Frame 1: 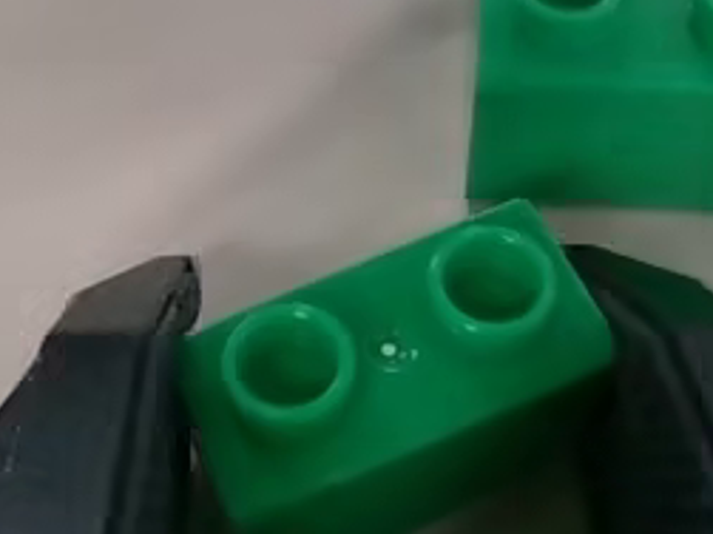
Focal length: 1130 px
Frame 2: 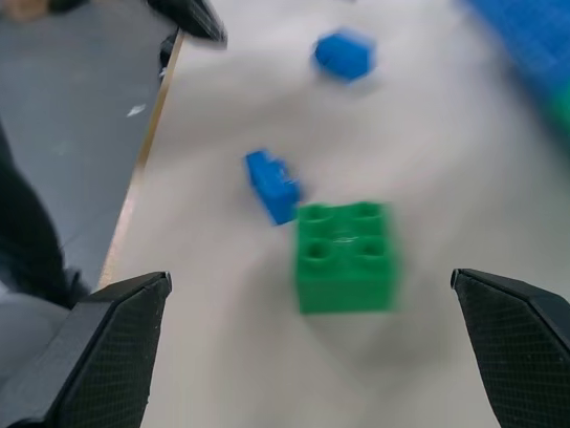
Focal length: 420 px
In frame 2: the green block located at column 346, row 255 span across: 3.1 cm
